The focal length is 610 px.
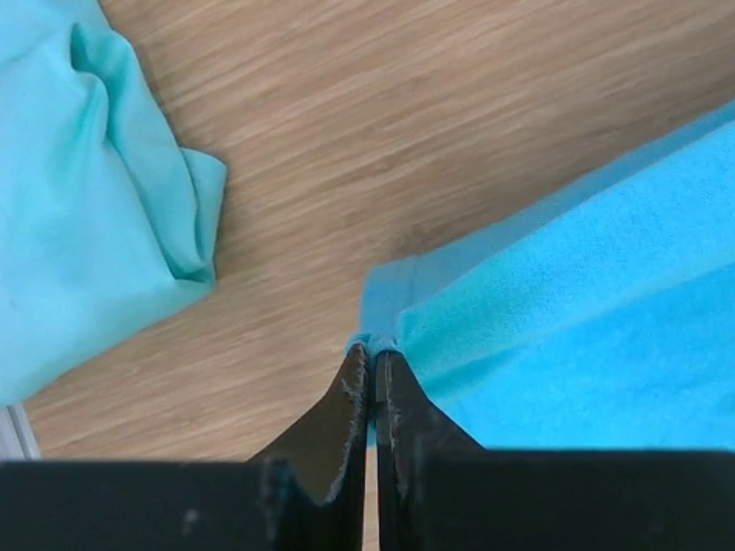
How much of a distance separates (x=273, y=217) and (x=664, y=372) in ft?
0.604

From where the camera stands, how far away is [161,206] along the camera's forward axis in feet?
0.889

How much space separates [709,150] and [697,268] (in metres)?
0.033

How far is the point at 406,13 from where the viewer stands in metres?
0.267

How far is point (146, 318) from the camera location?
27.3 cm

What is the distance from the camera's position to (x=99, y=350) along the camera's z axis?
0.945 feet

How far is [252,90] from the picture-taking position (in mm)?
287

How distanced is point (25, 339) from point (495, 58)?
0.244 metres

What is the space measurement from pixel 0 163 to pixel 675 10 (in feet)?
0.951

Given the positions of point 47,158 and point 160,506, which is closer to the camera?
point 160,506

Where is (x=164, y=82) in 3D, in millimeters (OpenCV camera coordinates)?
(-98, -93, 299)

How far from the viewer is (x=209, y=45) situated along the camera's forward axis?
11.49 inches

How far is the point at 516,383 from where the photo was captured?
0.254 metres

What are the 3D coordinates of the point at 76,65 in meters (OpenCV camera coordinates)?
(-0.127, -0.092, 0.270)

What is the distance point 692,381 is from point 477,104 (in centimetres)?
14.5

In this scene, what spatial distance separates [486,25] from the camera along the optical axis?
0.258m

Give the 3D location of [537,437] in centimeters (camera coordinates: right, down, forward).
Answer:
(7.4, 7.0, 25.8)

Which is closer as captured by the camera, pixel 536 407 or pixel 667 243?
pixel 667 243

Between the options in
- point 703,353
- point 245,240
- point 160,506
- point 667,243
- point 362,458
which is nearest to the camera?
point 160,506

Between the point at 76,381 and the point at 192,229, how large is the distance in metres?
0.120

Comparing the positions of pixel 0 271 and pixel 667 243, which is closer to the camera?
pixel 667 243

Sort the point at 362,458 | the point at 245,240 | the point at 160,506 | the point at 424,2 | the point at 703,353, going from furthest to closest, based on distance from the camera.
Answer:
1. the point at 245,240
2. the point at 424,2
3. the point at 703,353
4. the point at 362,458
5. the point at 160,506

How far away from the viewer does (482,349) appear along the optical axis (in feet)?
0.560
